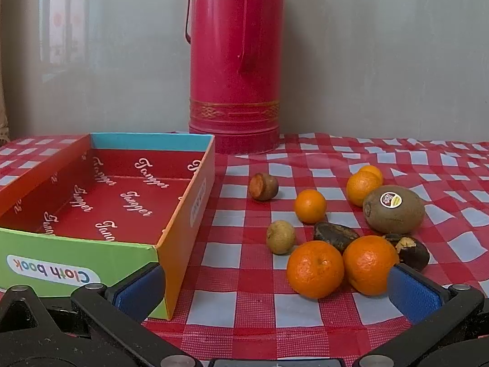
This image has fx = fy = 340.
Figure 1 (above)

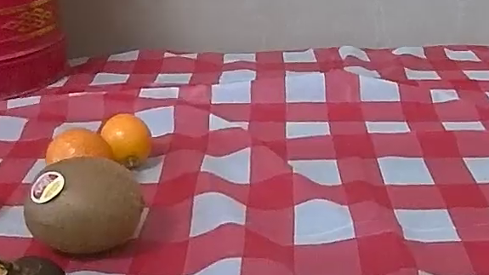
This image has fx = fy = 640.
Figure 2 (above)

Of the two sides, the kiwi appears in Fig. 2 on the left.
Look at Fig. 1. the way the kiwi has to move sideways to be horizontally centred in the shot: left.
